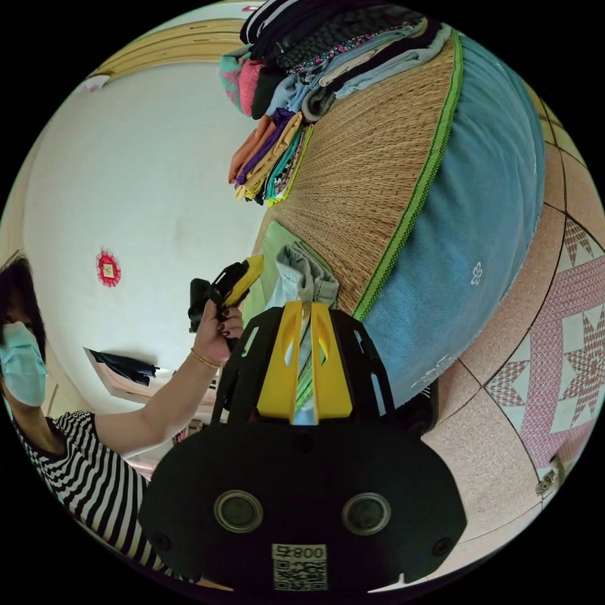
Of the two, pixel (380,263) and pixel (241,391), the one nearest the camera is pixel (241,391).
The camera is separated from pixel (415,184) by 12 cm.
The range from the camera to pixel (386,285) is 16 cm.
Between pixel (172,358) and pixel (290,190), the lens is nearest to pixel (290,190).
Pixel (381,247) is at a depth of 16 cm.
